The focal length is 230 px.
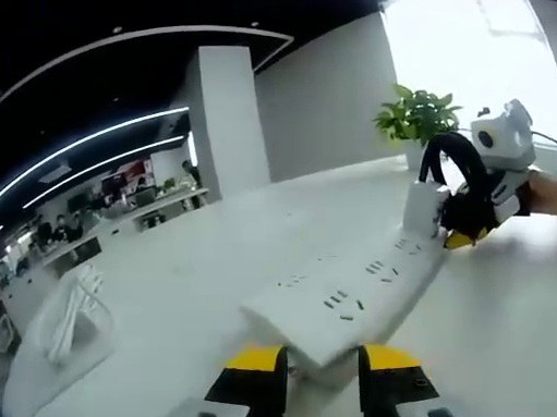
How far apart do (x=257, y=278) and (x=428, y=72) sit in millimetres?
2531

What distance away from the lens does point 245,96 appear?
8.707 ft

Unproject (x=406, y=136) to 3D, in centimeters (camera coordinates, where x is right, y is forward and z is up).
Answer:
(47.3, 76.3, 29.5)

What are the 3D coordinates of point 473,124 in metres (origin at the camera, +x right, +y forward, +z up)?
(0.217, 0.185, 0.111)

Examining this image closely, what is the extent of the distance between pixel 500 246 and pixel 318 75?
3102mm

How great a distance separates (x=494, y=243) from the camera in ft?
0.569

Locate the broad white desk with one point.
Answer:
(534, 347)

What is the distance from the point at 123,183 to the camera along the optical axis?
3875 mm

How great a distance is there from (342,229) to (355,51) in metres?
2.768

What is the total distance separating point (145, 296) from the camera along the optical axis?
0.248m

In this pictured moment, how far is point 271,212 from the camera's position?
50.9cm

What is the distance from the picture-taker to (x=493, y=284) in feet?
0.392

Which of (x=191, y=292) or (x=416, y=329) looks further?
(x=191, y=292)

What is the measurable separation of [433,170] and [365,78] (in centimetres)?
263.2

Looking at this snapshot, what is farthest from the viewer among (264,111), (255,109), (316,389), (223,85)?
(264,111)

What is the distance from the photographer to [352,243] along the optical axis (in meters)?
0.267

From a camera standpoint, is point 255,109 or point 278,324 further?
point 255,109

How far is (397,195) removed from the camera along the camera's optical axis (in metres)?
0.447
